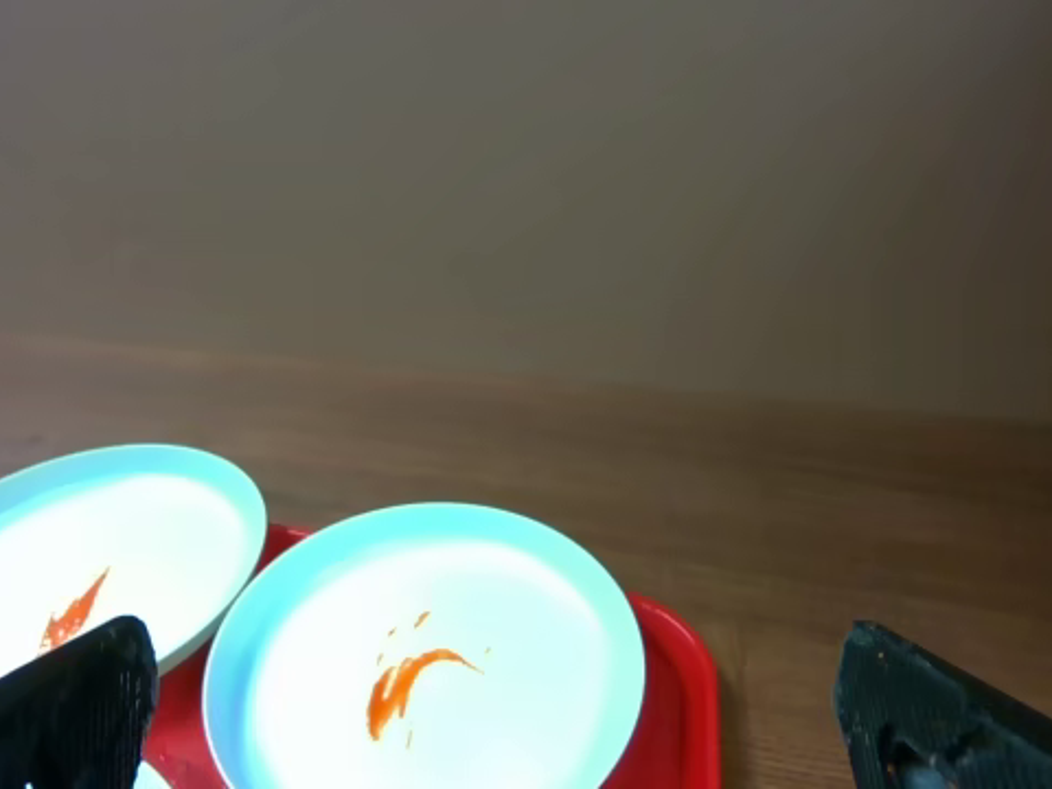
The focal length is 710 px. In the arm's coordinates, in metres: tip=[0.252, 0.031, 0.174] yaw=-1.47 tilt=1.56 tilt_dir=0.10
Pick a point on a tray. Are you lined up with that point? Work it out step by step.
Tray: pixel (673, 746)
Spot straight below the gripper: below the picture
Error right in the picture ≈ 0.079 m
Error up in the picture ≈ 0.132 m
Picture right, in the arm's axes = (cos(yaw), sin(yaw)) = (cos(-1.47), sin(-1.47)) = (0.101, -0.995)
Picture up, in the arm's axes = (-sin(yaw), cos(yaw)) = (0.995, 0.101)
Move = error right · picture right + error up · picture up = 0.079 · (0.101, -0.995) + 0.132 · (0.995, 0.101) = (0.139, -0.065) m
New position = tip + move = (0.252, 0.031) + (0.139, -0.065) = (0.391, -0.034) m
Distance to move = √(0.139² + (-0.065)²) = 0.153 m
Lined up (within 0.02 m)? 0.153 ≥ 0.02, so no
